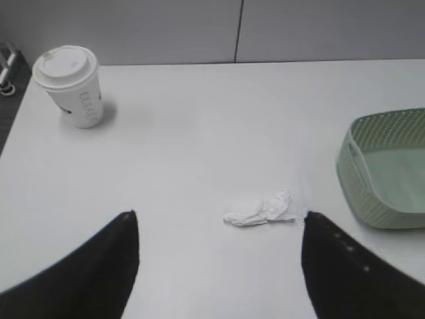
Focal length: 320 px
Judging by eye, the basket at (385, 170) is 51 cm from the camera.
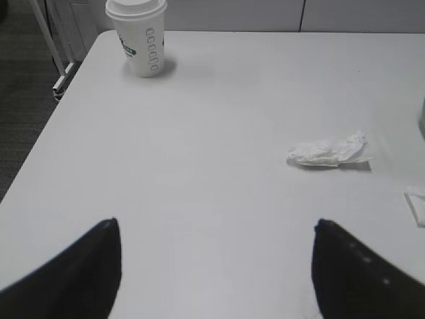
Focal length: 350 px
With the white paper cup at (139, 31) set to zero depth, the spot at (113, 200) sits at -9 cm.
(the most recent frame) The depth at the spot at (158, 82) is 58 cm.
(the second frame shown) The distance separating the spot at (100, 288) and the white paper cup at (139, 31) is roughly 47 cm.
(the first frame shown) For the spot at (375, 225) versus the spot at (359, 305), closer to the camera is the spot at (359, 305).
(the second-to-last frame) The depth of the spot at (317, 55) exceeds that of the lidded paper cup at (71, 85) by 20 cm.
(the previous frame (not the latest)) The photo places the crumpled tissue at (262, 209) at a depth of 46 cm.
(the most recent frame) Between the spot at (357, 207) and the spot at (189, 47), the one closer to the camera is the spot at (357, 207).
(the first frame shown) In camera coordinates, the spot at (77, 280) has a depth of 8 cm.
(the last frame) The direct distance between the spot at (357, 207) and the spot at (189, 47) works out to 41 cm.
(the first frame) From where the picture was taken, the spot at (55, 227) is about 45 cm away.
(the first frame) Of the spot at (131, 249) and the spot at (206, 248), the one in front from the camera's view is the spot at (131, 249).
